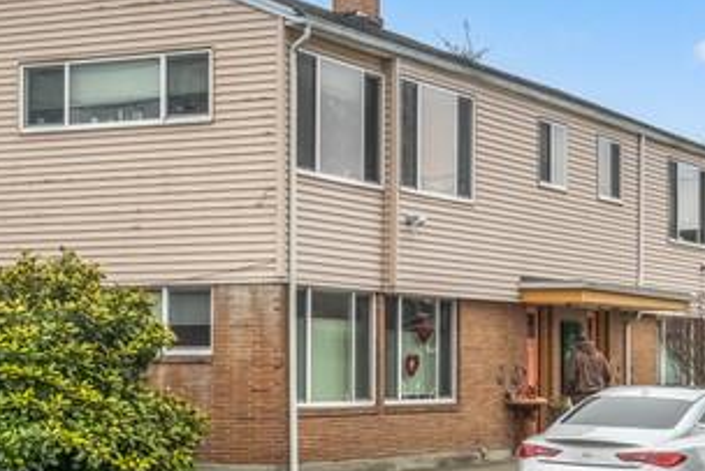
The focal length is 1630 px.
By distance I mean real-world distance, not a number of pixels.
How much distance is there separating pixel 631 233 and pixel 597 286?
4.08 m

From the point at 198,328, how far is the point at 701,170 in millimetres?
15211

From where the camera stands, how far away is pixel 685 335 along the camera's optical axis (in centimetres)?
2548

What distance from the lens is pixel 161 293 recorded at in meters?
21.0

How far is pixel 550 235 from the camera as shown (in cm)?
2685

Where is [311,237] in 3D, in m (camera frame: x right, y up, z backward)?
(-0.52, -0.03, -20.73)

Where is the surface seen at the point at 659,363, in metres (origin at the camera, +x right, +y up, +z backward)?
(5.93, -2.46, -31.43)

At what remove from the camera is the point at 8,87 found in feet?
72.8

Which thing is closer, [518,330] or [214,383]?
[214,383]

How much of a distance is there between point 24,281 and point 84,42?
414 centimetres

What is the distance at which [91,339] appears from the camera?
18617 mm

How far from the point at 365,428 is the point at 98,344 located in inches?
183

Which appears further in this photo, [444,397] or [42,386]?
[444,397]

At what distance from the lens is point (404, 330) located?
22940mm

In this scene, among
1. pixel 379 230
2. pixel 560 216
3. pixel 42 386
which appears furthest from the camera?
pixel 560 216

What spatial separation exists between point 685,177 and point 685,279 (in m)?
2.00

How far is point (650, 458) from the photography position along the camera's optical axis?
15.4 meters

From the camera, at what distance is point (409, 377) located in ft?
75.5

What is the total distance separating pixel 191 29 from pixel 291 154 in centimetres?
215

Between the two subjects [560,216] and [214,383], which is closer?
[214,383]

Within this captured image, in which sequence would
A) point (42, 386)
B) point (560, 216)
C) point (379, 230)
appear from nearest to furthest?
point (42, 386) → point (379, 230) → point (560, 216)

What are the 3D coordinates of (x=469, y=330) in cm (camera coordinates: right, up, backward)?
(176, -143, -2446)

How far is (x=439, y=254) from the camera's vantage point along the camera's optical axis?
2345 centimetres
